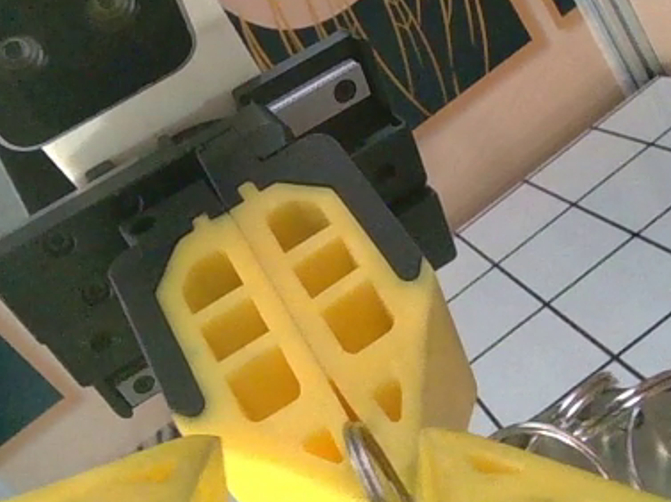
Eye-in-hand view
I want to know how far pixel (417,31) is from the camera. I need it in millimeters. Number only.
797
I want to know how far pixel (132,80) is from the camera. I need it in millimeters. Number only.
131
I want to know how far pixel (319,242) is from the camera. I need it in millimeters. Number only.
128
I want to know how far pixel (511,319) is from the camera. I need it in millimeters. Number only.
644
I want to know how far pixel (477,226) is from the camera. I need it in millimeters. Number only.
803
I want to know how far pixel (371,285) is from the camera. I need it in millimeters. Number only.
123
How far into the scene is pixel (563,194), counting from the camera in millimeters? Number only.
748
Any idea how far pixel (417,31) is from pixel (477,226) in millimeters? Number only.
234
